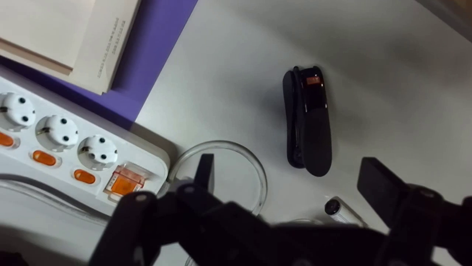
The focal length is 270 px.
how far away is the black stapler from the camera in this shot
12 in

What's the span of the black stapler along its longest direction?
5 in

